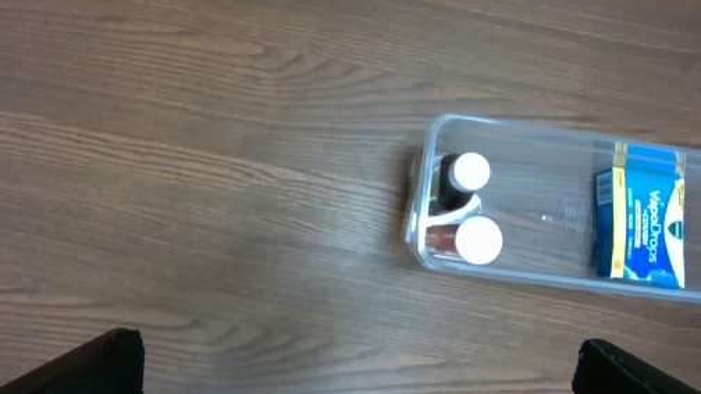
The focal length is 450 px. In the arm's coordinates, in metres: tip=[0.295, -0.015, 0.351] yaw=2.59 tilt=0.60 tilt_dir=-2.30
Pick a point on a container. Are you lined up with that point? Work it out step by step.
Container: pixel (537, 199)
Where the gripper would land if it went straight down: (313, 275)
Error right in the image ≈ 0.238 m
Error up in the image ≈ 0.081 m
Image right, in the arm's axes = (cos(yaw), sin(yaw)) = (cos(2.59), sin(2.59)) = (-0.852, 0.524)
Image up, in the arm's axes = (-sin(yaw), cos(yaw)) = (-0.524, -0.852)
Move = error right × image right + error up × image up = 0.238 × (-0.852, 0.524) + 0.081 × (-0.524, -0.852) = (-0.245, 0.056) m
Target = tip + move = (0.295, -0.015) + (-0.245, 0.056) = (0.050, 0.041) m
Length of the move = √((-0.245)² + 0.056²) = 0.251 m
Lined up (within 0.02 m)? 0.251 ≥ 0.02, so no
